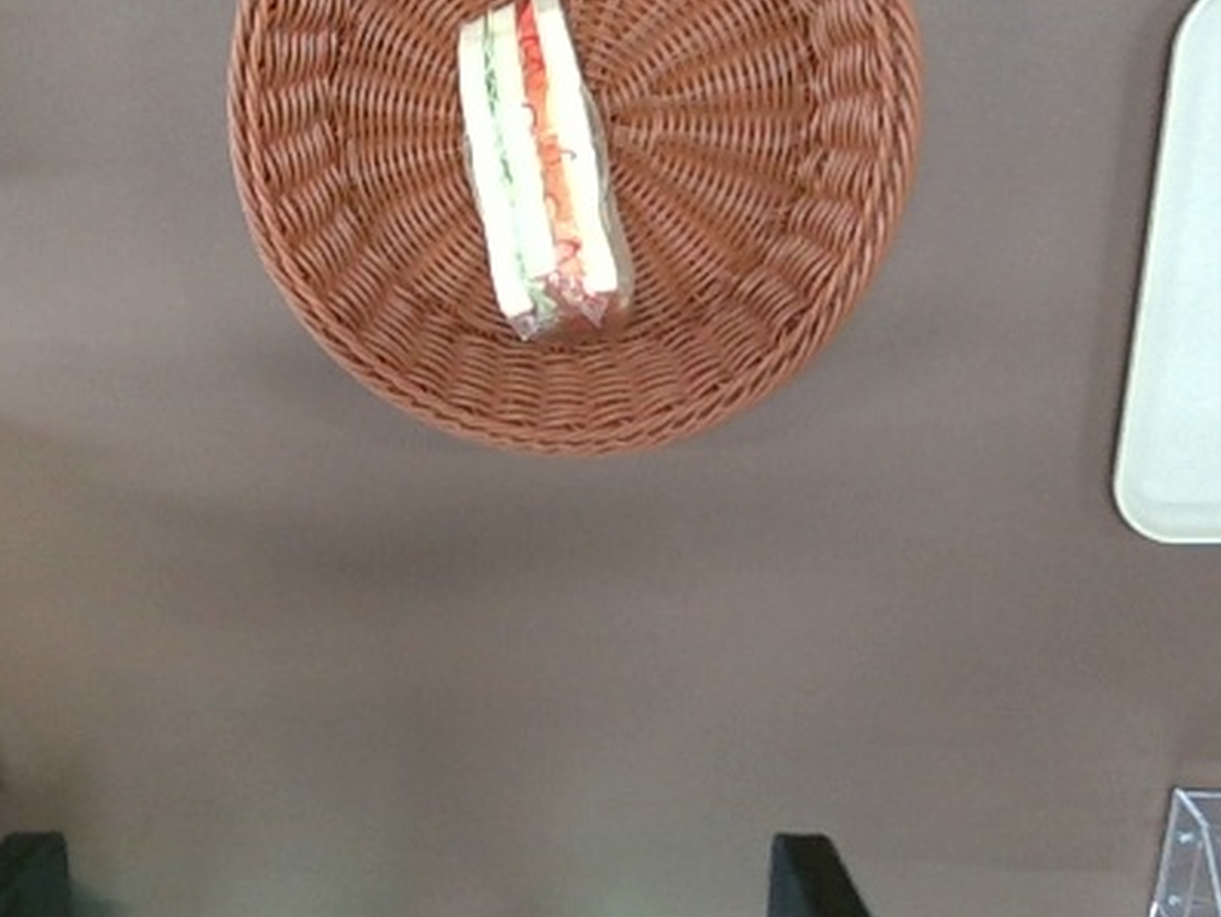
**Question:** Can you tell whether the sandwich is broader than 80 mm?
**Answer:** No.

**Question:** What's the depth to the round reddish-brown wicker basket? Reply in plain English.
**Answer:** The round reddish-brown wicker basket appears at a camera distance of 561 mm.

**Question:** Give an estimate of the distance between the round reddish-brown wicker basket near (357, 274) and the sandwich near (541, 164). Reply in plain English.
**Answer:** The vector from the round reddish-brown wicker basket to the sandwich has a length of 125 mm.

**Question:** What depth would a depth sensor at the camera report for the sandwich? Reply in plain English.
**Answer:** The camera sees the sandwich at a depth of 475 mm.

